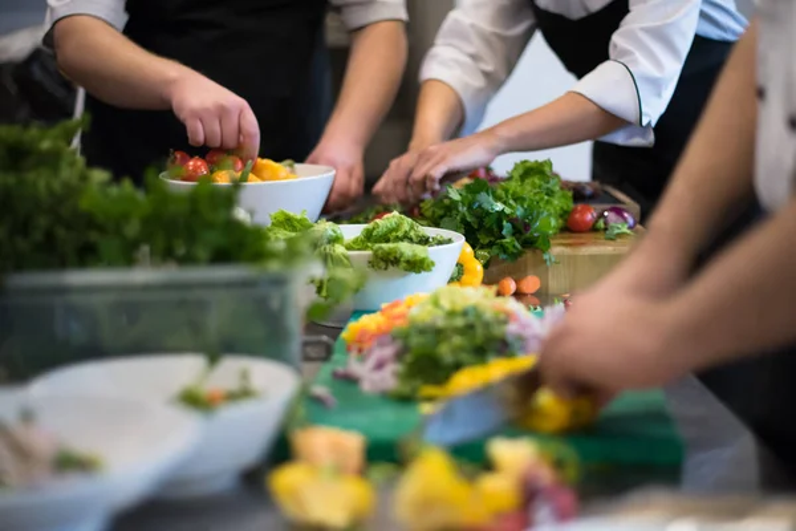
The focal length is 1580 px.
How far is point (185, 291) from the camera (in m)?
1.289
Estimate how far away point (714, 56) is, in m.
2.459
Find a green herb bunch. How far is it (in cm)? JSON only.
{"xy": [504, 211], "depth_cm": 207.7}
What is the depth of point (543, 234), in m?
2.067
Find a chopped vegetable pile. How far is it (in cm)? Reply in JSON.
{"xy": [439, 339], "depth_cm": 147.7}
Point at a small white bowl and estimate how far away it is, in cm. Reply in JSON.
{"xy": [220, 426], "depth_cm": 123.2}
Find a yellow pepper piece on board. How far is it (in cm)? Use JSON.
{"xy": [478, 377], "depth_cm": 140.8}
